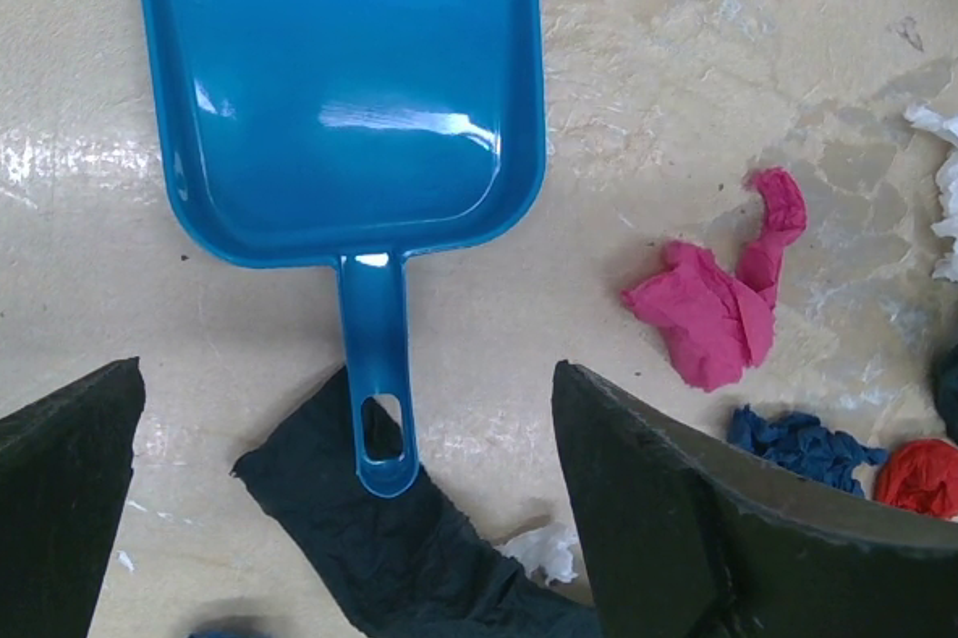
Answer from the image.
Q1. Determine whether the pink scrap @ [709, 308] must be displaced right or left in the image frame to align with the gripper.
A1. Left.

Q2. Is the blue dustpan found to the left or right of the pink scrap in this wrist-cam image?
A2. Left.

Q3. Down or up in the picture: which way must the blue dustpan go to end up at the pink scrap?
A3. Down.

